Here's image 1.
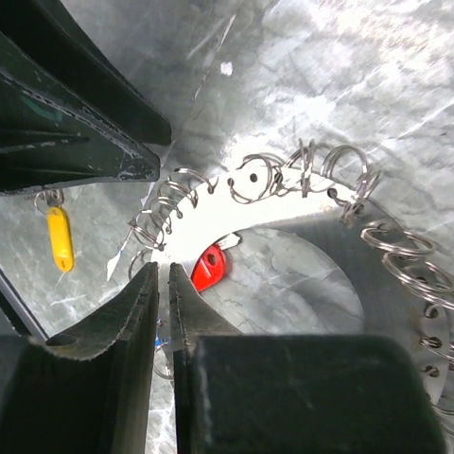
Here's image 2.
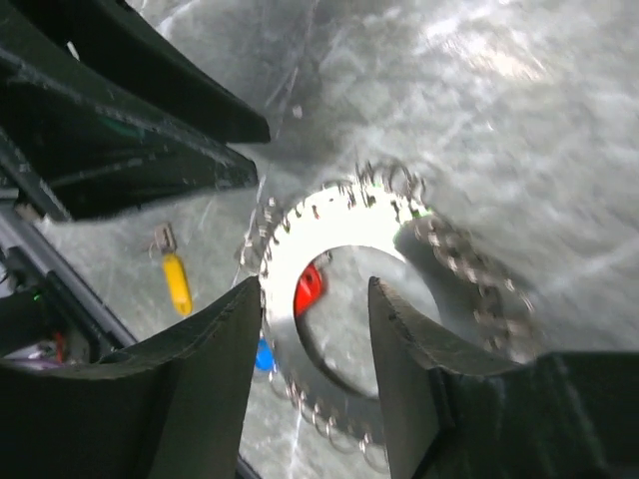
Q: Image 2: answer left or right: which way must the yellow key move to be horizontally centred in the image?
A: right
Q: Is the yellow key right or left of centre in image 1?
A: left
